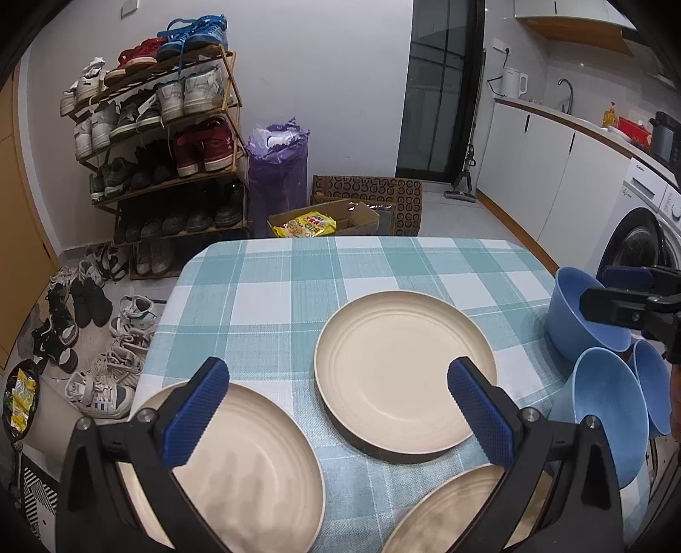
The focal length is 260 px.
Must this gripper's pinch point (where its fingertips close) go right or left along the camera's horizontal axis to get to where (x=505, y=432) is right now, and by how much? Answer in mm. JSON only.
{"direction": "right", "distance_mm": 51}

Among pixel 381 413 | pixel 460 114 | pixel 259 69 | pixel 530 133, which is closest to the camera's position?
pixel 381 413

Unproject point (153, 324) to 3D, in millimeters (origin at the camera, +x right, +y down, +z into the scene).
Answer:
(-607, 138, 696)

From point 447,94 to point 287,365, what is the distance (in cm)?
193.7

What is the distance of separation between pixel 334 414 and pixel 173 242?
1143 mm

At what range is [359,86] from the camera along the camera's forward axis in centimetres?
80.7

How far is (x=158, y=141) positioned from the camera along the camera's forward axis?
2.346ft

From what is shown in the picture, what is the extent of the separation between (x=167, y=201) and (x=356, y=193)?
79.9 centimetres

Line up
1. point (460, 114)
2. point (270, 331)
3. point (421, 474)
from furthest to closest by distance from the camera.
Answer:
point (460, 114)
point (270, 331)
point (421, 474)

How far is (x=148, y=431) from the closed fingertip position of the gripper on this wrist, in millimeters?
97

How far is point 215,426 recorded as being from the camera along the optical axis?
19.9 centimetres

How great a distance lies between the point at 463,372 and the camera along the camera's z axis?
0.311ft

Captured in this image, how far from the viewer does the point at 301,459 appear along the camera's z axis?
0.18 meters

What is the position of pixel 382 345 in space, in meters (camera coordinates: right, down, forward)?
(0.049, 0.071, 0.285)

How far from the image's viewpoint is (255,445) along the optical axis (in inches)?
7.58

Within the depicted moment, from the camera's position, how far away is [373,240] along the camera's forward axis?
44.8 centimetres

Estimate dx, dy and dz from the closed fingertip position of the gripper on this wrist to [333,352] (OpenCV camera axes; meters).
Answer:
(-0.005, 0.038, 0.134)

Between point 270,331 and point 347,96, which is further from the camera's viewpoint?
point 347,96

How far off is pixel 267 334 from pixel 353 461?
0.17 metres

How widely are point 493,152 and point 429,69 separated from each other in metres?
0.76

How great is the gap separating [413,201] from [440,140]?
0.92 metres

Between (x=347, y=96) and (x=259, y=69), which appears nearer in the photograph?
(x=259, y=69)

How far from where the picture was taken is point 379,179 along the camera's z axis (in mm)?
1076

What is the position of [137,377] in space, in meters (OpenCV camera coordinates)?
(-0.599, 0.284, 0.570)

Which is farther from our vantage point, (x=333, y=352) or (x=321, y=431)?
(x=333, y=352)

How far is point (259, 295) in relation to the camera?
0.34 meters

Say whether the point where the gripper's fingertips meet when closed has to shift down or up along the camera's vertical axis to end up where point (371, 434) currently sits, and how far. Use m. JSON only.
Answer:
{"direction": "down", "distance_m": 0.105}
